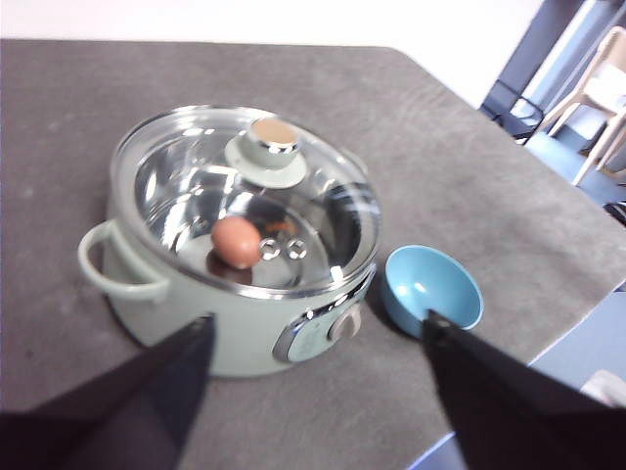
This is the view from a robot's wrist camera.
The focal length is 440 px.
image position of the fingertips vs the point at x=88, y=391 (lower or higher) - Higher
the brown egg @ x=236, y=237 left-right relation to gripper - Left
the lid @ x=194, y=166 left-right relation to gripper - Left
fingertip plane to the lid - 12.6 in
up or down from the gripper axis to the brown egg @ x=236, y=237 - Down
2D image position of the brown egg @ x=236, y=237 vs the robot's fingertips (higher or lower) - Higher
